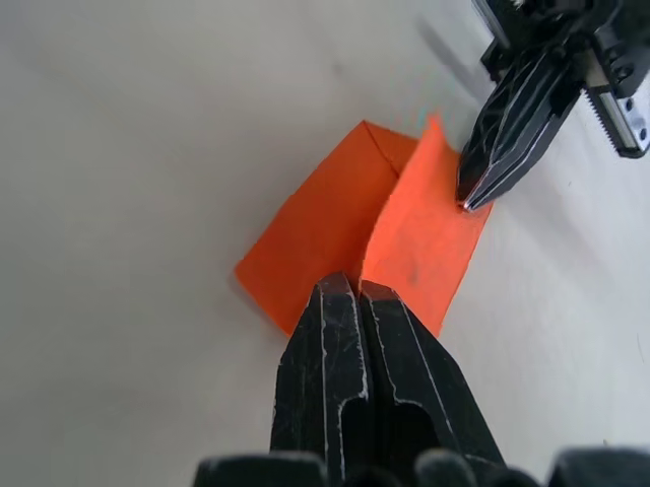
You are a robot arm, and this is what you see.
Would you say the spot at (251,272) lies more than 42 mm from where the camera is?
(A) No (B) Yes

B

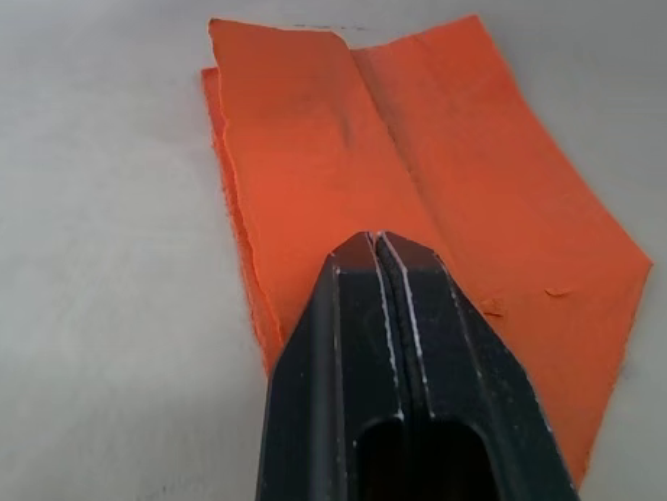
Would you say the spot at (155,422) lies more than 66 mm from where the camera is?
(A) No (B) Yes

B

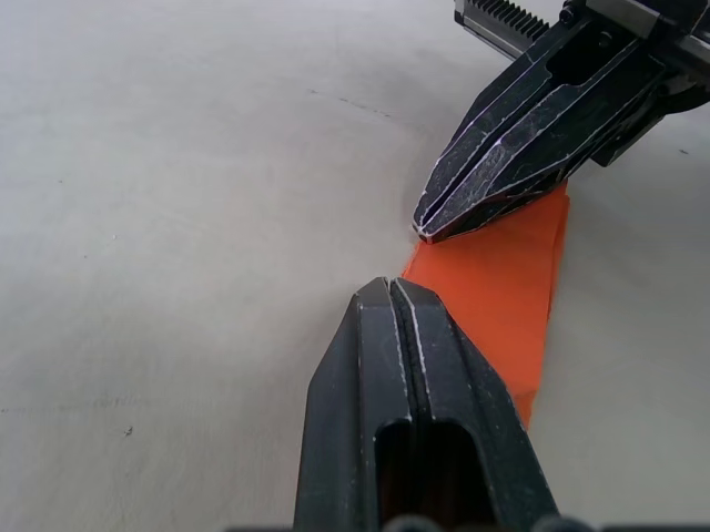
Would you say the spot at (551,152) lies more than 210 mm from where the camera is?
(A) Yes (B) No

B

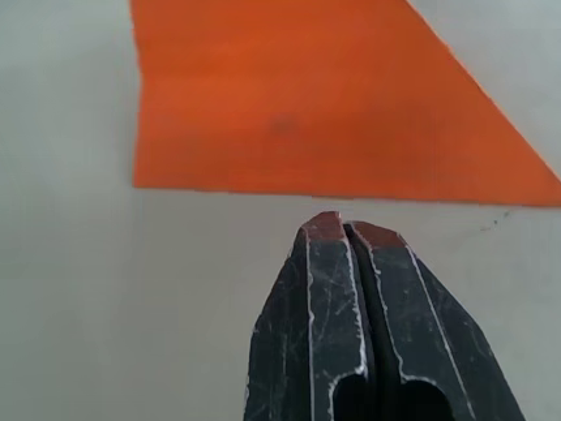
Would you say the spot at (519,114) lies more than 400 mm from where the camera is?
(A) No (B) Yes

A

